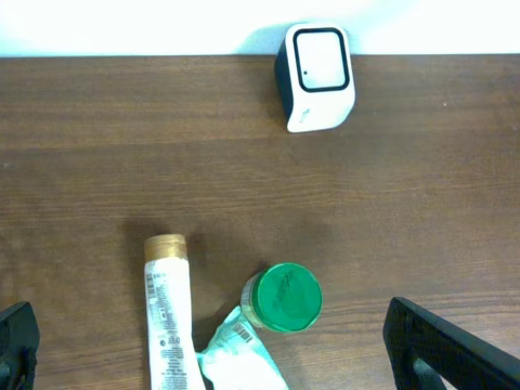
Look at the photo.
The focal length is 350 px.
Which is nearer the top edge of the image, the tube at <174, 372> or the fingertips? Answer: the fingertips
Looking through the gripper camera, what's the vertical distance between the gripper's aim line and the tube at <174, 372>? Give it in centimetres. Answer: down 23.7 cm
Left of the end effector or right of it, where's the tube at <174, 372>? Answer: left
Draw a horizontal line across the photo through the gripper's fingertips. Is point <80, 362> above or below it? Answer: below
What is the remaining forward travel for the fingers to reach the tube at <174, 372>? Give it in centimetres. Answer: 16.4 cm
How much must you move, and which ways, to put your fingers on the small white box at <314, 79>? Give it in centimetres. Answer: right 13.0 cm, up 0.7 cm, forward 40.7 cm
